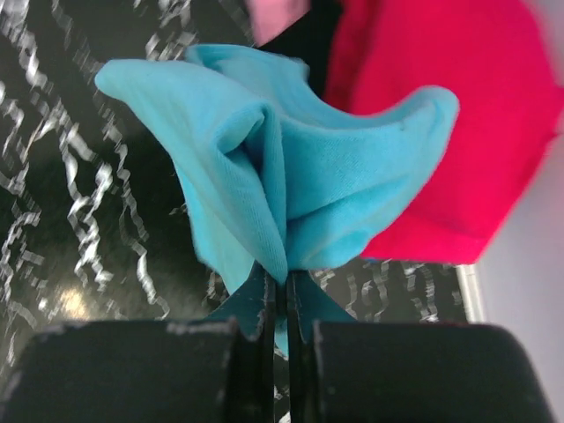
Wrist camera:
I need the depth offset of the surface at 445,180 relative to the surface at 390,29, please. In centimeters, please.
Answer:
4.4cm.
The surface at 7,257: more than 80cm from the lens or not?
Answer:
No.
What's the z-distance of the surface at 528,185 from the camera in centimeters?
Answer:
35.2cm.
what depth is the surface at 152,154 at
In centimeters, please.
Answer:
33.5cm.
Estimate how far from the lens the surface at 159,200 is. In centimeters, please.
Answer:
34.0cm.
Work out how far the surface at 139,216 is from the camera's viewpoint. In centimeters, please.
Answer:
33.6cm.
I need the actual distance from the surface at 152,154 to the surface at 390,29, not the on-screen one. In centimeters, please.
Answer:
23.7cm.
